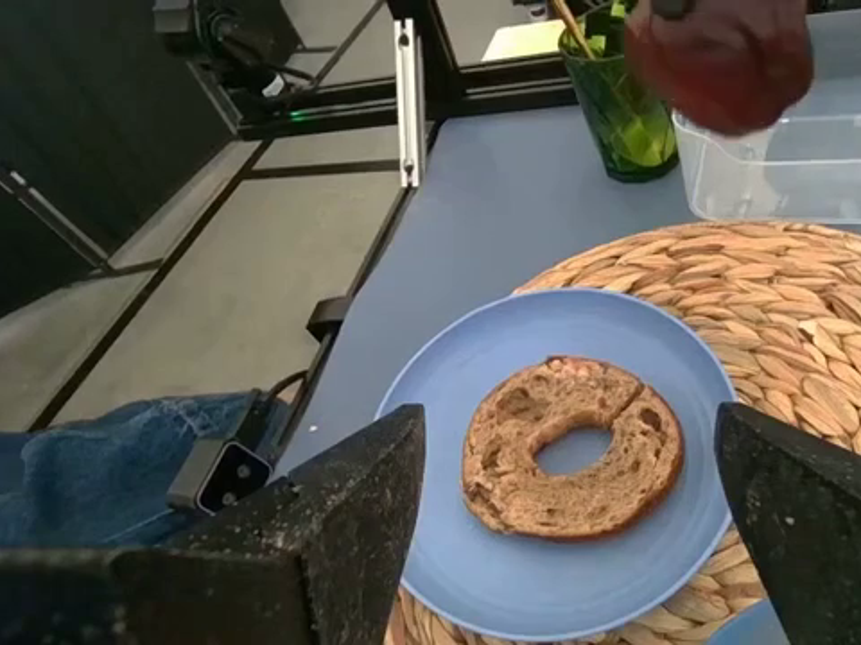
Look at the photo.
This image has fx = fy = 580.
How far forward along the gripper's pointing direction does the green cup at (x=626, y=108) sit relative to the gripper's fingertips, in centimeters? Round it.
Approximately 35 centimeters.
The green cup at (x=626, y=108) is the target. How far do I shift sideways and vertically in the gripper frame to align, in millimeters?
You'd move 72 millimeters right and 57 millimeters up.
